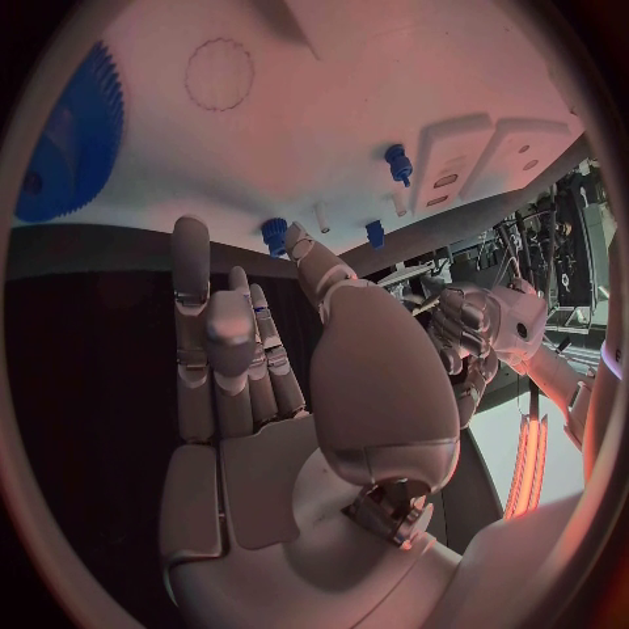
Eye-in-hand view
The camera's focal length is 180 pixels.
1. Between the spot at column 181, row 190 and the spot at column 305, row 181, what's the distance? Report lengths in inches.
2.9 in
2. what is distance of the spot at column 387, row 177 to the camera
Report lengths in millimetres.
112 mm
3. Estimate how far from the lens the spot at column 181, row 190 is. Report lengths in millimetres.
68 mm
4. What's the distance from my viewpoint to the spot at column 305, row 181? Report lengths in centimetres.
9.9 cm
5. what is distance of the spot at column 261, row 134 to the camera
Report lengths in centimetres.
6.0 cm
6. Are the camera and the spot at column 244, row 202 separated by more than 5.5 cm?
yes
